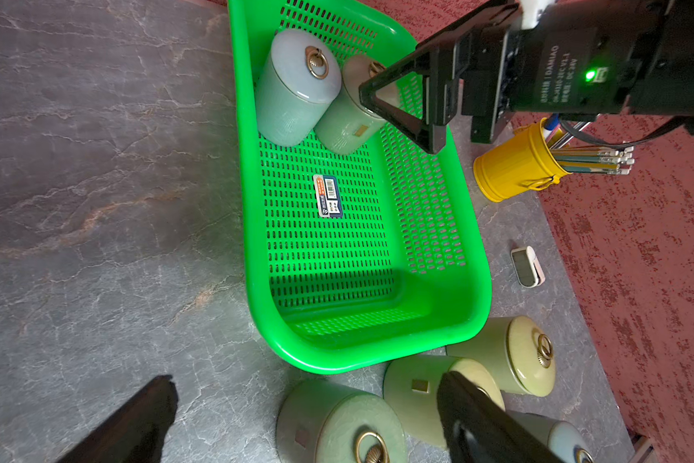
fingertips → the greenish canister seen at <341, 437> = 12.8 centimeters.
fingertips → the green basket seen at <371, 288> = 26.0 centimeters.
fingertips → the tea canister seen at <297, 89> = 24.5 centimeters.
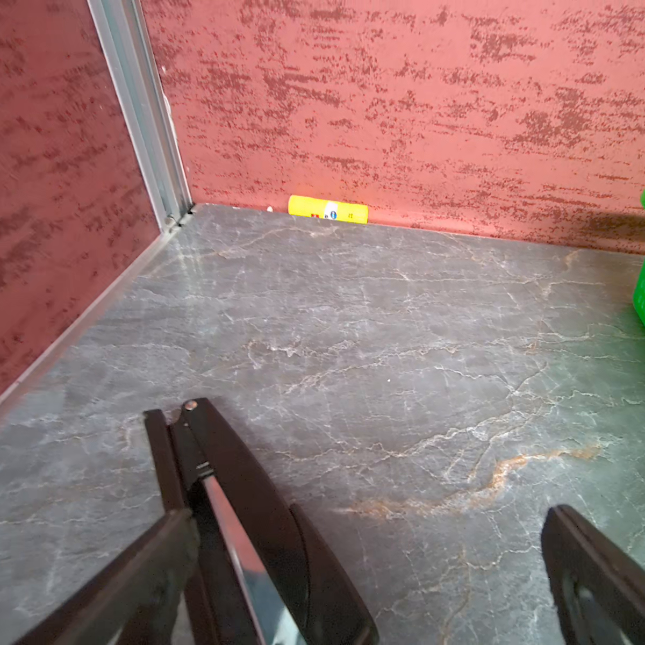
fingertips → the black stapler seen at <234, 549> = 9.7 centimeters.
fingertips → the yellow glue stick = 39.7 centimeters.
